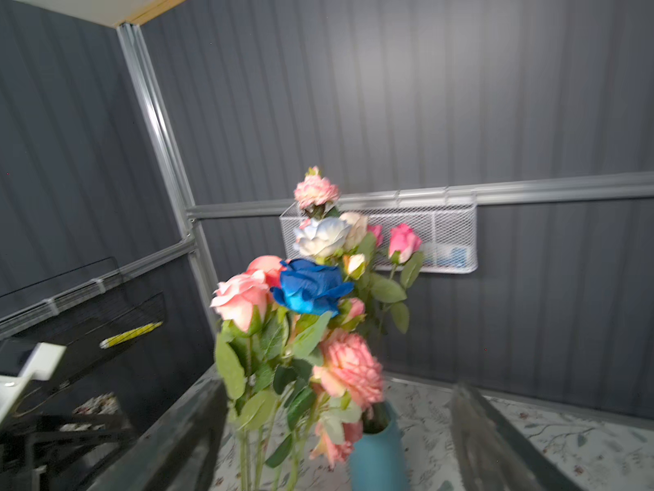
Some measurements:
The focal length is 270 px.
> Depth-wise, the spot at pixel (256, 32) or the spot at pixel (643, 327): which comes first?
It's the spot at pixel (643, 327).
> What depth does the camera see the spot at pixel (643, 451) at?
Close to 48.0 cm.
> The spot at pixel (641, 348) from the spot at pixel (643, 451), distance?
17.3 cm or so.
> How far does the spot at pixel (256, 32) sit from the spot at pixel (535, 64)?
It comes to 56.5 cm.
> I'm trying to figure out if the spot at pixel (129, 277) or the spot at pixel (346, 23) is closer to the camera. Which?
The spot at pixel (346, 23) is closer.
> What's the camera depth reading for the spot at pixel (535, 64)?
Its depth is about 42.5 cm.
